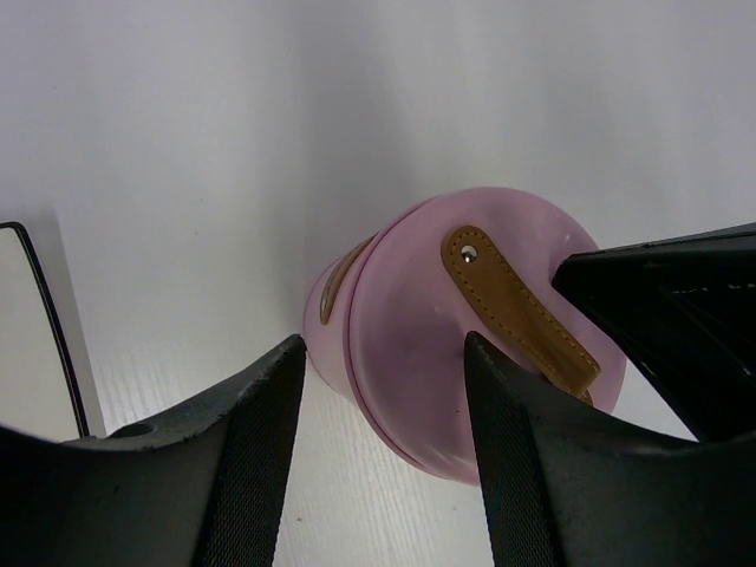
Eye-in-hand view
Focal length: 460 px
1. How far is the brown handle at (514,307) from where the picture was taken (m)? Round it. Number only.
0.15
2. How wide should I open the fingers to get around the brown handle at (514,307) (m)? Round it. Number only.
0.02
